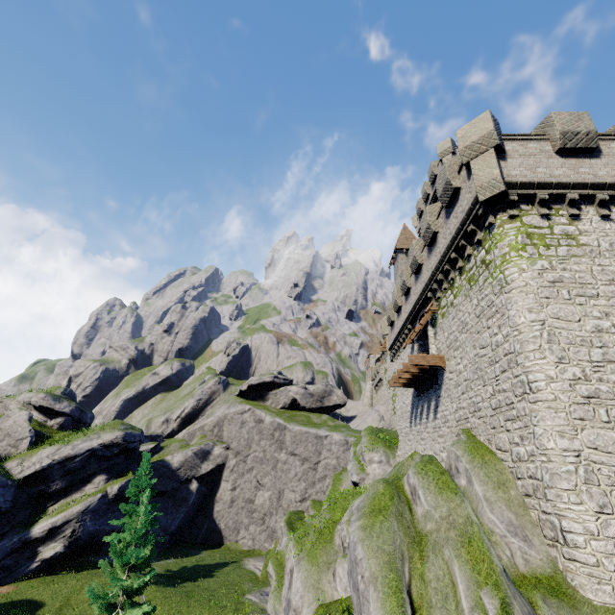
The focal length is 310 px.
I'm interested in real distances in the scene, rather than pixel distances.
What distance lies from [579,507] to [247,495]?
43522mm

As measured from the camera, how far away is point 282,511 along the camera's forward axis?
1547 inches

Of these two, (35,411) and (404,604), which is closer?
(404,604)

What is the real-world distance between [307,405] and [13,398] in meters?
40.0

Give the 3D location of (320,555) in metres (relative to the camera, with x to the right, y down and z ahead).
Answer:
(0.76, 14.63, 18.11)

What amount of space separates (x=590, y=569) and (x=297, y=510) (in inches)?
1422

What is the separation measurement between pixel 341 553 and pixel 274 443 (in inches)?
1059

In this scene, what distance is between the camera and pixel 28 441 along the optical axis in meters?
32.4

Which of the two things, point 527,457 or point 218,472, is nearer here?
point 527,457

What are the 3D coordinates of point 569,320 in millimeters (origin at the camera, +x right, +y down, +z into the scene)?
(7957, 394, 9344)

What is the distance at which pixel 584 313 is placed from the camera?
30.9 feet

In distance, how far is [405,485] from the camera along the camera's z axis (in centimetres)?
1034

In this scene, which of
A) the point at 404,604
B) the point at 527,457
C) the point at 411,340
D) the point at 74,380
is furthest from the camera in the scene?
the point at 74,380

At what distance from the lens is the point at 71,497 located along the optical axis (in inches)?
1227

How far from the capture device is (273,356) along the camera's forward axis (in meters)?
77.4

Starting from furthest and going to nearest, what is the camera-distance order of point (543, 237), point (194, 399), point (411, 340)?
point (194, 399) > point (411, 340) > point (543, 237)

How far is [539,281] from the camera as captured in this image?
9969 millimetres

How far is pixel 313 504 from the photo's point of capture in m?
36.4

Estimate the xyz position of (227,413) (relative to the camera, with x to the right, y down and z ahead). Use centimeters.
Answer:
(-1270, 1680, 4866)

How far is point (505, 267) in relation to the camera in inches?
423

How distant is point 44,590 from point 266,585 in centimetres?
1881

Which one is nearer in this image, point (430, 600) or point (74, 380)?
point (430, 600)

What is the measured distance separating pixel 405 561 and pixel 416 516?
1.63m
